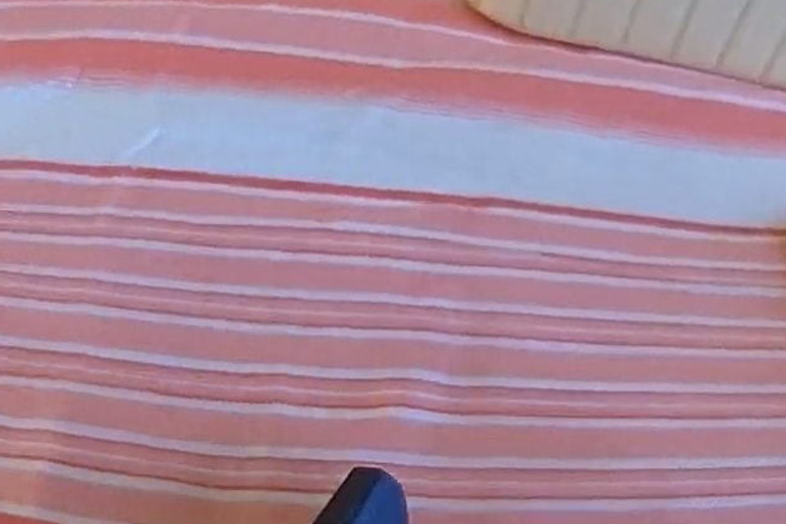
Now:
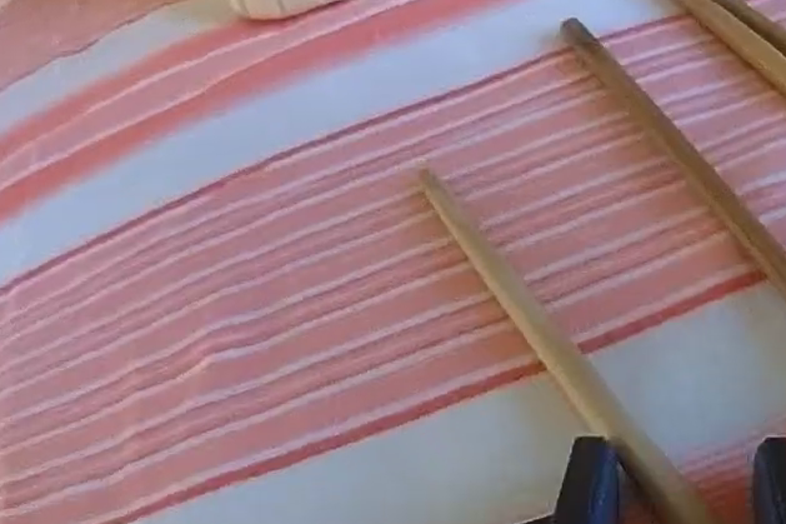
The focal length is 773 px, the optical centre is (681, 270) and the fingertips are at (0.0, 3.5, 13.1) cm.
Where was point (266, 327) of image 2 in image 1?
[466, 402]
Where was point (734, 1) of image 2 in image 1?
out of view
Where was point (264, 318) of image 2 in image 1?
[465, 389]
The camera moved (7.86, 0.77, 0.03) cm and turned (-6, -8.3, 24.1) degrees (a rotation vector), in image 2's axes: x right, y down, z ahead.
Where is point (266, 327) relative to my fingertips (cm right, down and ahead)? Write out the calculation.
In image 1: (466, 402)
Lens distortion: too large to triangulate
Estimated depth ~ 14.6 cm
Right of the camera ~ -8.7 cm
Down from the camera ~ 1.2 cm
From the fingertips = (right, down, depth) - fingertips = (-8.7, 1.2, 14.6) - (0.0, 3.5, 13.1) = (-8.7, -2.3, 1.5) cm
Between the fingers? no
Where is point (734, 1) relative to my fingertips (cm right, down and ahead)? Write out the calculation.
In image 1: out of view, so can't triangulate
Estimated depth ~ 19.6 cm
Right of the camera ~ 1.4 cm
Down from the camera ~ -7.1 cm
From the fingertips = (right, down, depth) - fingertips = (1.4, -7.1, 19.6) - (0.0, 3.5, 13.1) = (1.4, -10.6, 6.5) cm
Between the fingers? no
